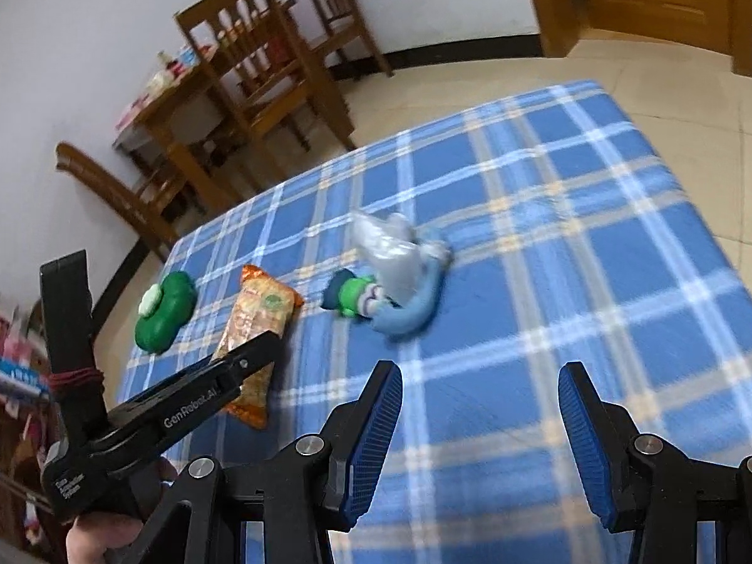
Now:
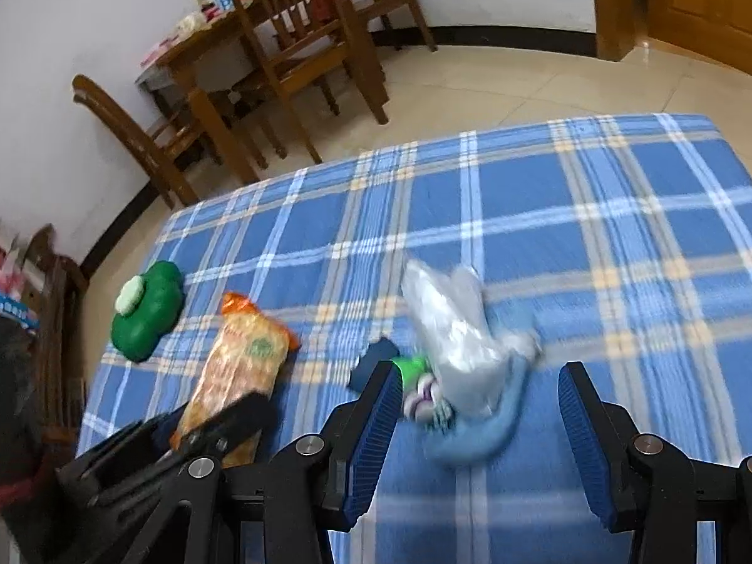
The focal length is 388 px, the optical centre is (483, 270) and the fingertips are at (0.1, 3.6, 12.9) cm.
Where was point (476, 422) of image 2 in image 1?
[407, 306]
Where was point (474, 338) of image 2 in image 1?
[395, 242]
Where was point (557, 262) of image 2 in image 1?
[465, 201]
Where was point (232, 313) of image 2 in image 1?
[249, 279]
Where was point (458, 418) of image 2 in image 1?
[396, 308]
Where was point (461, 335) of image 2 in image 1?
[386, 242]
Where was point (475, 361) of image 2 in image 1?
[394, 252]
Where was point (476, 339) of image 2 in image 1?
[396, 242]
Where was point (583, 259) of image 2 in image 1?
[483, 195]
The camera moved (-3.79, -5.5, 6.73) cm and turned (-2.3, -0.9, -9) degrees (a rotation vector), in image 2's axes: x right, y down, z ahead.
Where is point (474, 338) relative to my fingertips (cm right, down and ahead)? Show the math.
In image 1: (395, 242)
Lens distortion: small
Corrected for the turn = (395, 242) rotated by (2.3, 0.9, 9) degrees = (408, 213)
Disparity in y = 213 - 338 = -125 px
Pixels from centre = 213 - 270 = -57 px
Depth = (focal length · move down - pixels from centre · move ahead) / disparity = (388 · (-5.5) - (-57) · 6.73) / (-125) = (-2134 - (-383.61)) / (-125) = -1750.39 / (-125) = 14.0 cm
Right of the camera = (x - centre x) · depth / focal length = (474 - 483) · 14.0 / 388 = -0.3 cm
Down from the camera = (y - centre y) · depth / focal length = (338 - 270) · 14.0 / 388 = 2.5 cm
From the fingertips = (right, down, depth) - fingertips = (-0.3, 2.5, 14.0) - (0.1, 3.6, 12.9) = (-0.4, -1.1, 1.1) cm
If I closed now, would that point be between the fingertips? maybe
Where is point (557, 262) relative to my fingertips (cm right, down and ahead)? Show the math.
In image 1: (465, 201)
Lens distortion: small
Corrected for the turn = (465, 201) rotated by (2.3, 0.9, 9) degrees = (483, 183)
Disparity in y = 183 - 262 = -79 px
Pixels from centre = 183 - 270 = -87 px
Depth = (focal length · move down - pixels from centre · move ahead) / disparity = (388 · (-5.5) - (-87) · 6.73) / (-79) = (-2134 - (-585.51)) / (-79) = -1548.49 / (-79) = 19.6 cm
Right of the camera = (x - centre x) · depth / focal length = (557 - 483) · 19.6 / 388 = 3.7 cm
Down from the camera = (y - centre y) · depth / focal length = (262 - 270) · 19.6 / 388 = -0.4 cm
From the fingertips = (right, down, depth) - fingertips = (3.7, -0.4, 19.6) - (0.1, 3.6, 12.9) = (3.6, -4.0, 6.7) cm
If I closed now, would that point be between the fingertips? no
